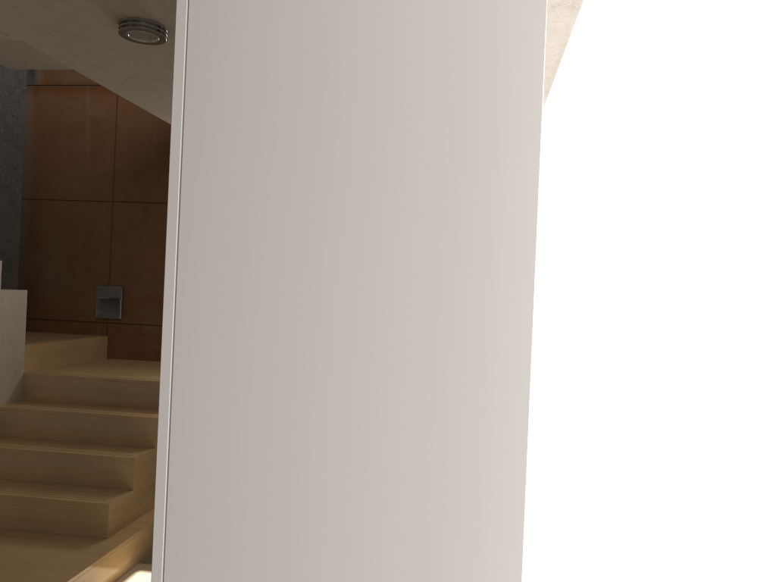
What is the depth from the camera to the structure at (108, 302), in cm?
540.8
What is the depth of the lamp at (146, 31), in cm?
256.2
